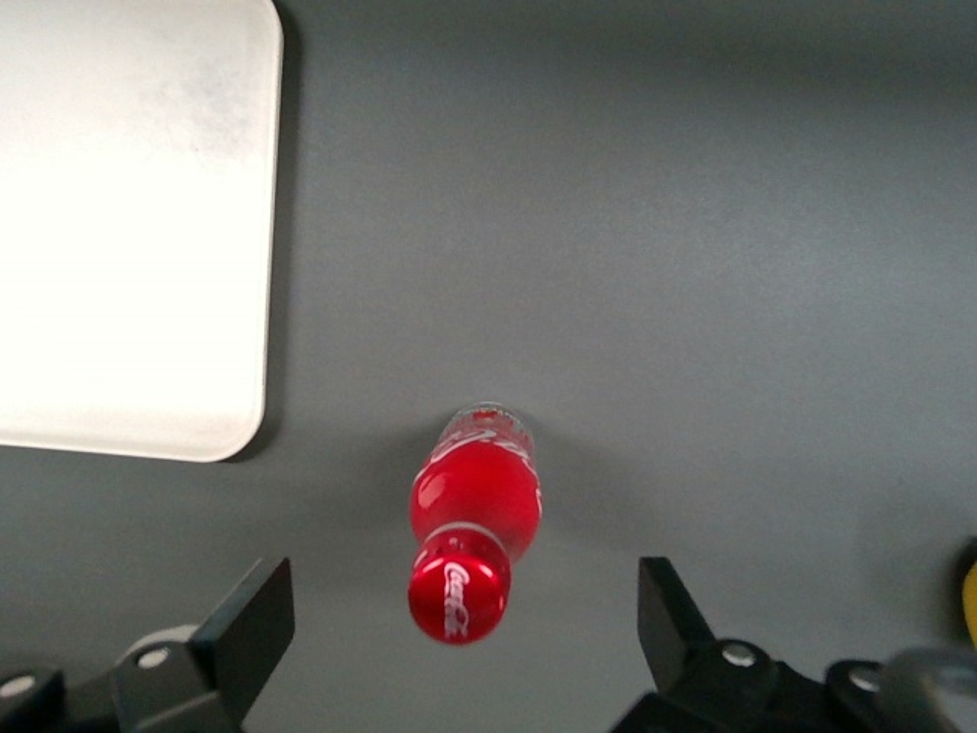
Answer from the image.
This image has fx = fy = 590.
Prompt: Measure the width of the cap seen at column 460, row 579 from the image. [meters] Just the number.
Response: 0.025

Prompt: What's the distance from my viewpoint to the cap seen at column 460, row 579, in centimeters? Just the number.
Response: 15.5

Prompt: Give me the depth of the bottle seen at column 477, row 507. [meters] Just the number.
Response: 0.194

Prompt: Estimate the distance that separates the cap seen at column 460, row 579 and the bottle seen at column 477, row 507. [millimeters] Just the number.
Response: 40

